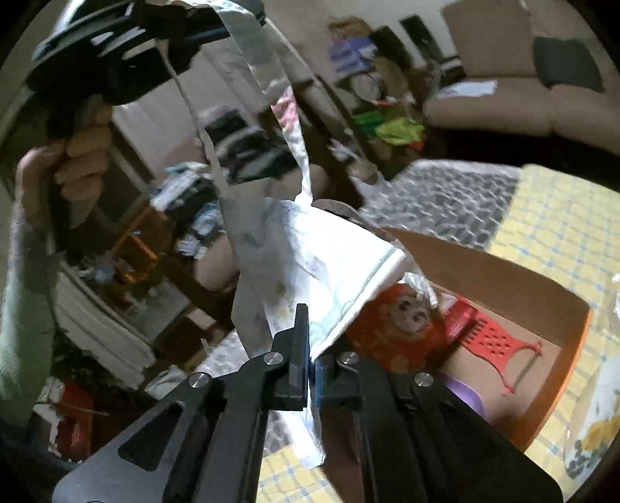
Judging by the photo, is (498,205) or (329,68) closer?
(498,205)

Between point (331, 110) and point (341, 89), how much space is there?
53.0 cm

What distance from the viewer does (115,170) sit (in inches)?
90.56

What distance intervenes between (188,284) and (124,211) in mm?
2531

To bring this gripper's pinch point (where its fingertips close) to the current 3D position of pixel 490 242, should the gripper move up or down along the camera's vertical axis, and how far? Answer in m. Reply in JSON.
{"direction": "up", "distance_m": 0.048}

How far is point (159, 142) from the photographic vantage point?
133.4 centimetres

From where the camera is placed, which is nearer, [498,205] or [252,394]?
[252,394]

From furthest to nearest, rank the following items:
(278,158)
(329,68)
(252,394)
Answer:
(329,68), (278,158), (252,394)

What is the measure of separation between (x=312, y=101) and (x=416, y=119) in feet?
2.181

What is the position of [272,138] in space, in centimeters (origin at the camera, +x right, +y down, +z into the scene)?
(-17.6, -58.5, 115.0)

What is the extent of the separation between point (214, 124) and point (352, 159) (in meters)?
0.840

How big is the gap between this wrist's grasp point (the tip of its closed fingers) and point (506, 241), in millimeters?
348

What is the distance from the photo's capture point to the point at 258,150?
3.665ft

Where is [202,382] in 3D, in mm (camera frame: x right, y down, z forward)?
(-35, 44, 65)

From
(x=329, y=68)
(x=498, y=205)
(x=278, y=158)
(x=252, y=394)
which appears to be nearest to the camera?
(x=252, y=394)

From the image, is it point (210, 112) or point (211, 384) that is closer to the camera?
point (211, 384)

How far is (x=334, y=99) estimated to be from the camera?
1.335m

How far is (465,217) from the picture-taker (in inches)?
14.39

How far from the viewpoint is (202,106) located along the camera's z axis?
1.369 meters

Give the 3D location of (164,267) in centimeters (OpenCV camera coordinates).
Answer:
(-61.4, 8.0, 90.3)

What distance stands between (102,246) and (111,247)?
0.139 meters

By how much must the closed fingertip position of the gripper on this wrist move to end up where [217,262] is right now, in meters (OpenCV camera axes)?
(-0.368, 0.016, 0.809)

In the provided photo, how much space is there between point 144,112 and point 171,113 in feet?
0.730

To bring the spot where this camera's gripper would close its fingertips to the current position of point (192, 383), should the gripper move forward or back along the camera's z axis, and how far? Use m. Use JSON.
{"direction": "back", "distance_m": 0.065}

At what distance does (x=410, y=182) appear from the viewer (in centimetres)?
54.6

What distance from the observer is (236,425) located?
0.050 meters

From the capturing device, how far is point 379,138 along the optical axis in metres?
1.520
